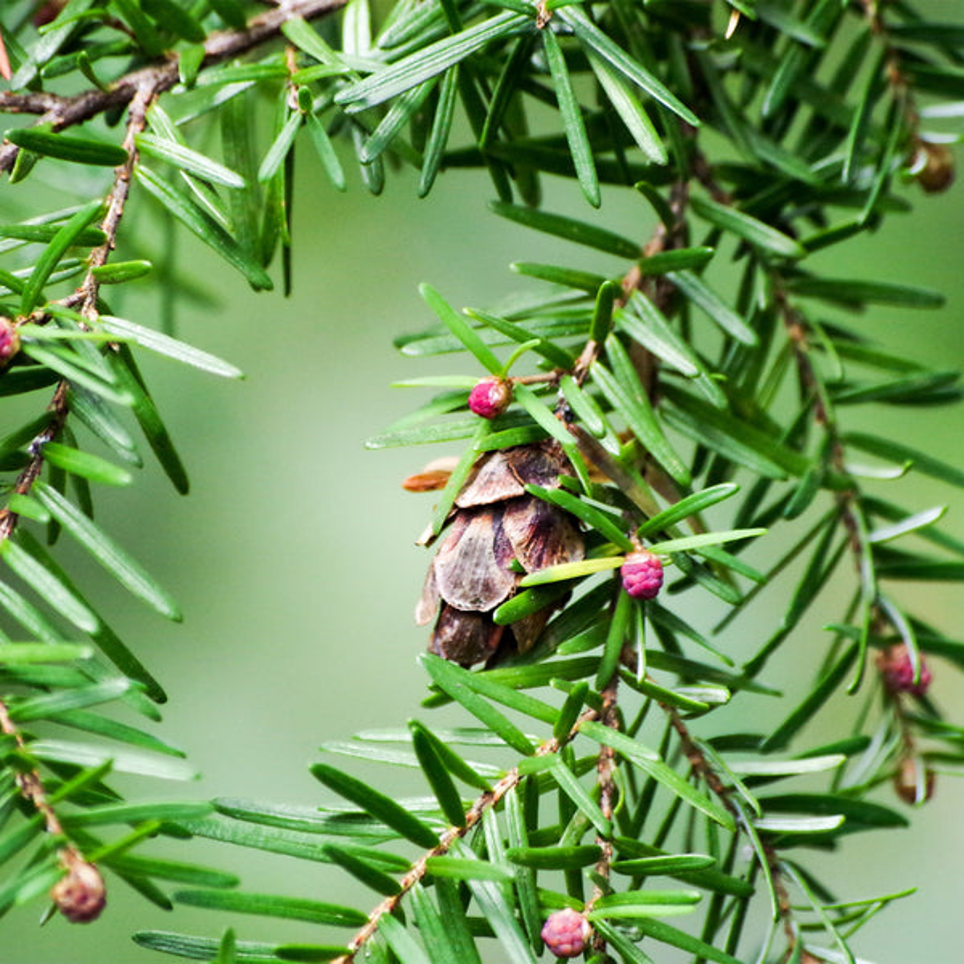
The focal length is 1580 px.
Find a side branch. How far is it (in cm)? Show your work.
Pixel: (455, 836)
Edge pixels: (333, 961), (596, 710)
Size in the image = √((596 − 333)² + (961 − 710)²) = 364 px
Real size ≈ 3.2 cm
Distance = focal length × real size / size in the image = 1580 × 3.2 / 364 = 13.9 cm
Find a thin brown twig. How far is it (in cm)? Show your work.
Pixel: (606, 799)
Edge pixels: (596, 953), (612, 673)
Size in the image = √((612 − 596)² + (953 − 673)²) = 280 px
Real size ≈ 2.5 cm
Distance = focal length × real size / size in the image = 1580 × 2.5 / 280 = 14.1 cm
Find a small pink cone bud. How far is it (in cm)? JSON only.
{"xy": [81, 892], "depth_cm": 11.7}
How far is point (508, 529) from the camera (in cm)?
14.3
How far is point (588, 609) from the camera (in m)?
0.148
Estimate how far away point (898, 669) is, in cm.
17.5
